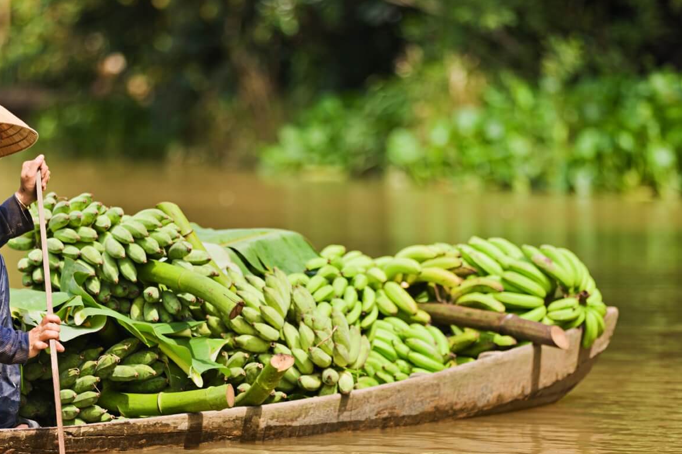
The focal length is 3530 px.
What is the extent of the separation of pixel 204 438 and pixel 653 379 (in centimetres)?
403

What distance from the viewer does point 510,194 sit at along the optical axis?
41422mm

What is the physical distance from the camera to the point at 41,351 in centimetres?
1233

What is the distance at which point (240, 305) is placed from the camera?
12.7 metres

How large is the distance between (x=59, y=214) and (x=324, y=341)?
3.54 feet

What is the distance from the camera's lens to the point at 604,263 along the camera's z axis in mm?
25631

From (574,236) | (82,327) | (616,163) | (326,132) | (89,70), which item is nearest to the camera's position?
(82,327)

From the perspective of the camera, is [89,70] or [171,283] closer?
[171,283]

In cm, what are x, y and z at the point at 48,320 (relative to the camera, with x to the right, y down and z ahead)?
(-97, 31, 1166)

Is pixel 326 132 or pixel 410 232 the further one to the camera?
pixel 326 132

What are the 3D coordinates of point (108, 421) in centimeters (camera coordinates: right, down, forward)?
(-80, 67, 1212)

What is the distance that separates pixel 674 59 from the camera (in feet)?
152

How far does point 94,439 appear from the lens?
12.0 m

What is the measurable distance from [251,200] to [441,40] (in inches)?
245

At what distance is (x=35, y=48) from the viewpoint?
2361 inches

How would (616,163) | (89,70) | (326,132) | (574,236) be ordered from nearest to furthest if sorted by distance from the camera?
(574,236)
(616,163)
(326,132)
(89,70)

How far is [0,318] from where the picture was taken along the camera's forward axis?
11893mm

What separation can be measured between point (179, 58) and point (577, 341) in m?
39.6

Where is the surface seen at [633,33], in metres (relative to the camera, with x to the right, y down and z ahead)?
(3.64, -2.42, 44.00)

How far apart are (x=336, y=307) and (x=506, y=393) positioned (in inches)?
30.0

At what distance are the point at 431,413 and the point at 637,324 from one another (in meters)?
6.12

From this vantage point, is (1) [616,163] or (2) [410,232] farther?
(1) [616,163]

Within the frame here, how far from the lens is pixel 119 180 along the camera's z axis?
156 feet
